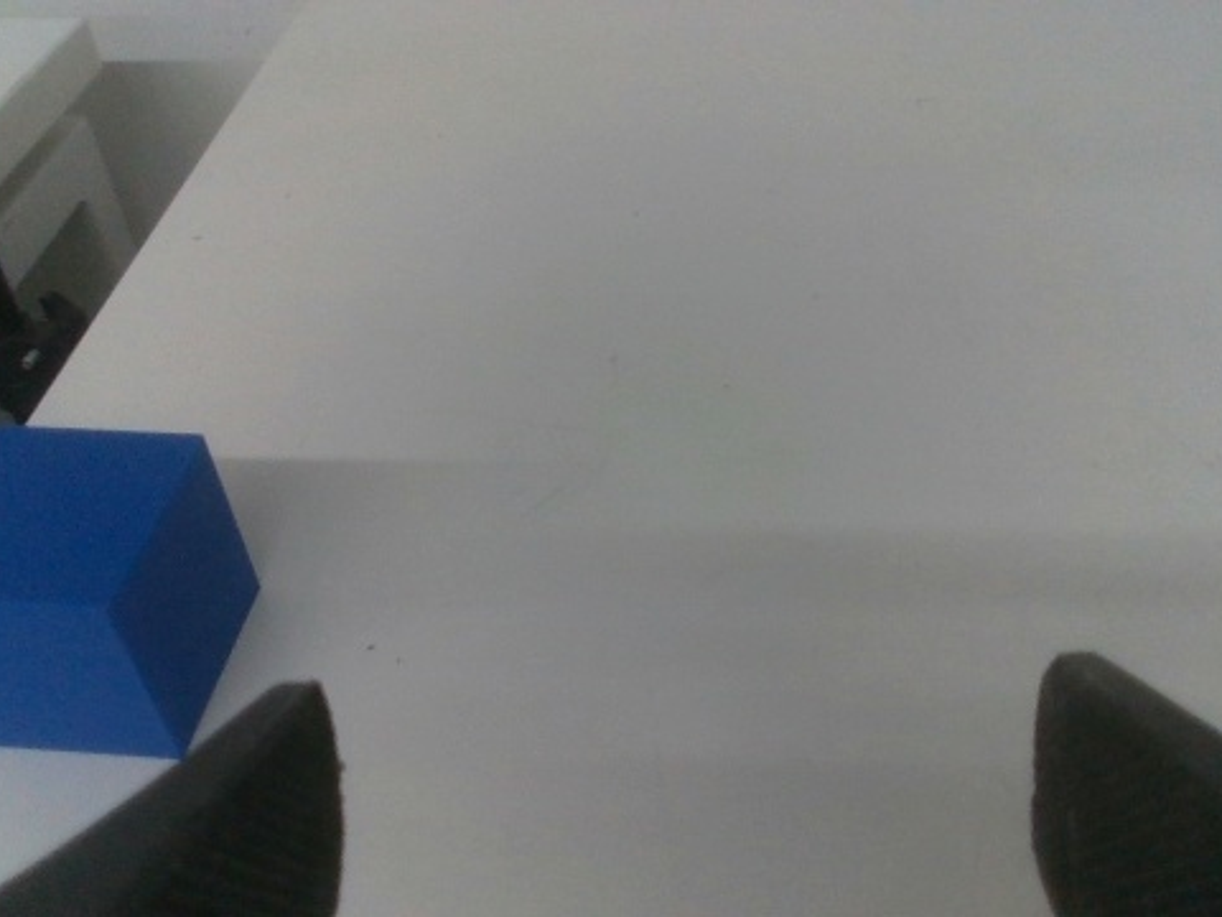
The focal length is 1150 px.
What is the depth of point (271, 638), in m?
0.262
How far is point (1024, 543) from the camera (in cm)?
27.9
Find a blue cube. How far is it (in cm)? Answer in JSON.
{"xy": [62, 587], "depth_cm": 21.2}
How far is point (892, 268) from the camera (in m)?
0.376
